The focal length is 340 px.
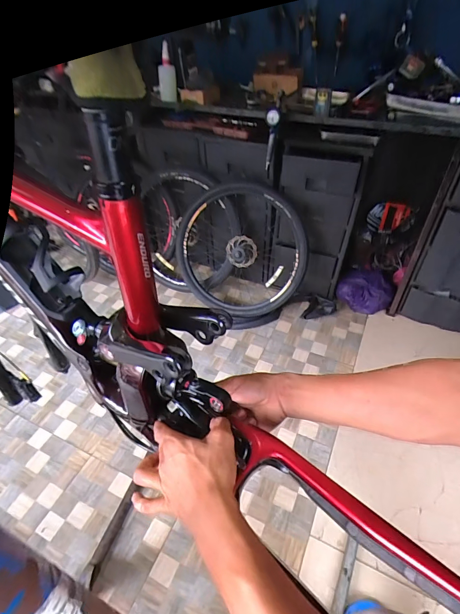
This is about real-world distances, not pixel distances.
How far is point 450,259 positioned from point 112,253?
1403 mm

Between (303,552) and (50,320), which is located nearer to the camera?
(50,320)

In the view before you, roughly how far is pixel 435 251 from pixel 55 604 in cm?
153.7

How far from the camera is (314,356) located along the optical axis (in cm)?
153.2

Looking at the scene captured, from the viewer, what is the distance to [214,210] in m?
1.612

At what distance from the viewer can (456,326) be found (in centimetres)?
154.6

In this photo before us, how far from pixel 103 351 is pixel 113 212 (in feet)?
0.617

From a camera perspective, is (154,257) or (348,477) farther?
(154,257)

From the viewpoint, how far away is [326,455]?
121.2 cm

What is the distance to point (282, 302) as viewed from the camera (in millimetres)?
1650

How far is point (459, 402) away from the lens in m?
0.343

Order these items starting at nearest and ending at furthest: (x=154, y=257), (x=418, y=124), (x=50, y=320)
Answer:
1. (x=50, y=320)
2. (x=418, y=124)
3. (x=154, y=257)

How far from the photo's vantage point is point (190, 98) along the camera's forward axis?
4.646 ft

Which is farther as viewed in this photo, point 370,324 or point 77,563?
point 370,324

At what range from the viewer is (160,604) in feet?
3.099

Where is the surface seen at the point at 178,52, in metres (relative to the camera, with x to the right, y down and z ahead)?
(-0.228, -1.121, 1.477)

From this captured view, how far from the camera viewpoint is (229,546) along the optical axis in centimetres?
27.7

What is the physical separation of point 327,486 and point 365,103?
1.414 m

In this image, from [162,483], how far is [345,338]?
1.351 meters

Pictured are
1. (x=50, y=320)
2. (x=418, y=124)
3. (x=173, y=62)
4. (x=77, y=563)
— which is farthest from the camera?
(x=173, y=62)

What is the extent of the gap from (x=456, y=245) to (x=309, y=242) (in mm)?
595

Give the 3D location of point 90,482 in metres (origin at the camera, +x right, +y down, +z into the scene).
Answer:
(-0.488, 0.611, 1.169)

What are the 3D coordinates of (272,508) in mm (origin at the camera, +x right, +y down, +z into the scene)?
(138, 653, 1089)
